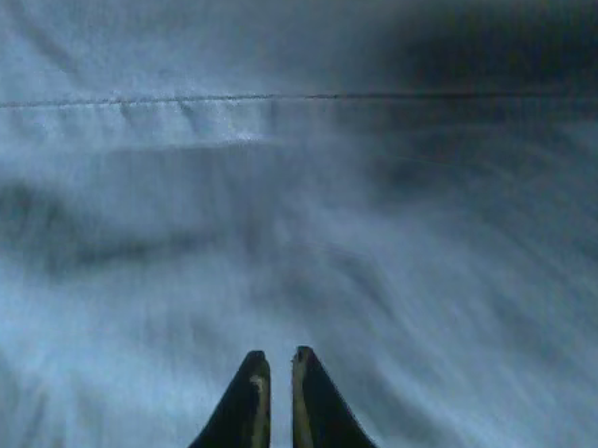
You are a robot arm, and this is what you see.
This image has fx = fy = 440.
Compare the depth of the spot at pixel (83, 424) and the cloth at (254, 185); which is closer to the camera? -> cloth at (254, 185)
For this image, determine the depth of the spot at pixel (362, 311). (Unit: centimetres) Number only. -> 15.9
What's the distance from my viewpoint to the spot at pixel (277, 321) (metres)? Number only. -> 0.170
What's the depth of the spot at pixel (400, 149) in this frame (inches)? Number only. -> 5.5
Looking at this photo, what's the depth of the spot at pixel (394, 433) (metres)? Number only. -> 0.171
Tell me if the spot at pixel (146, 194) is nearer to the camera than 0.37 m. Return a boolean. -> true
